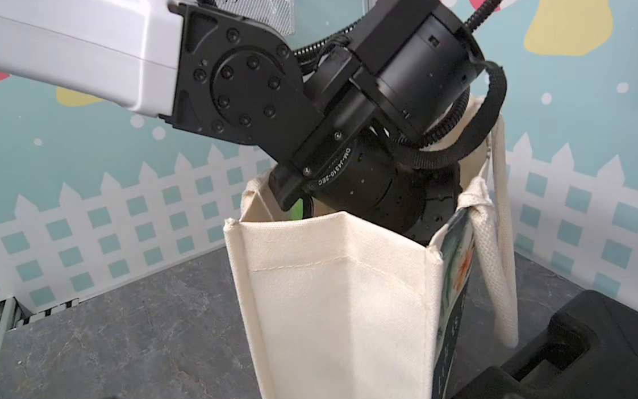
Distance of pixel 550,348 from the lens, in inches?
About 15.5 in.

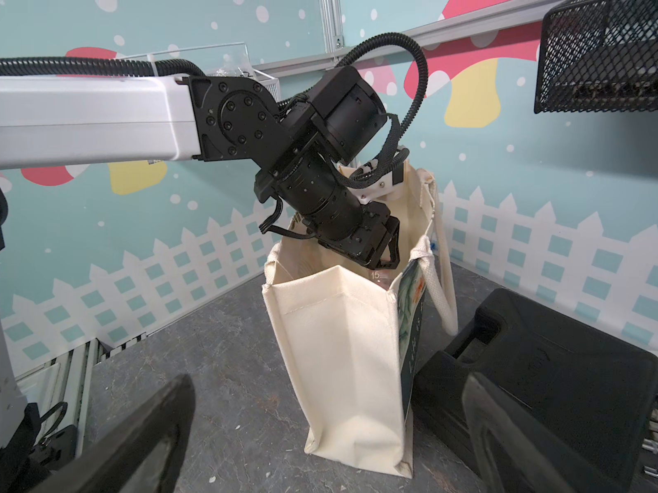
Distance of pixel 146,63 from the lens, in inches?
About 7.9 in.

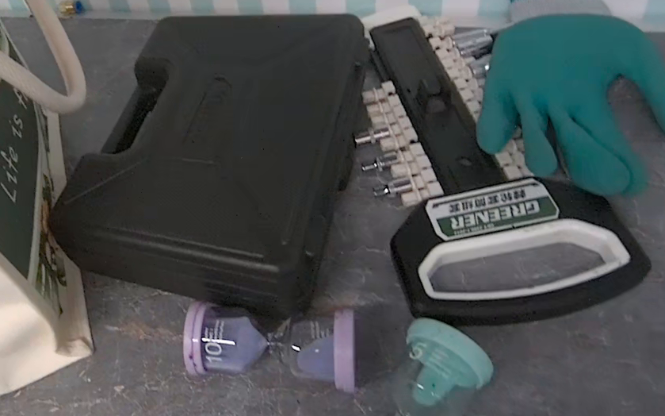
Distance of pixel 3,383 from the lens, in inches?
About 12.9 in.

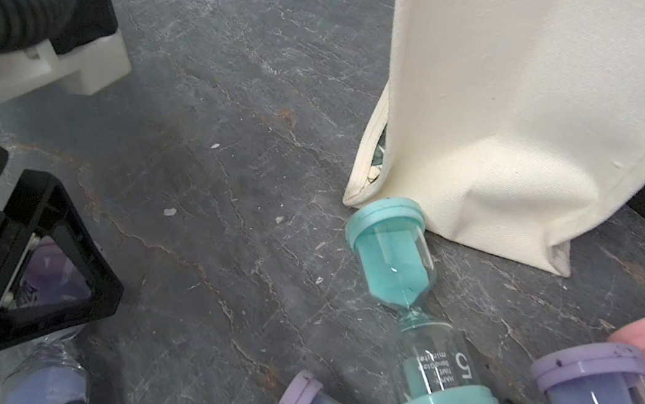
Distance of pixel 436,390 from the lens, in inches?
About 6.6 in.

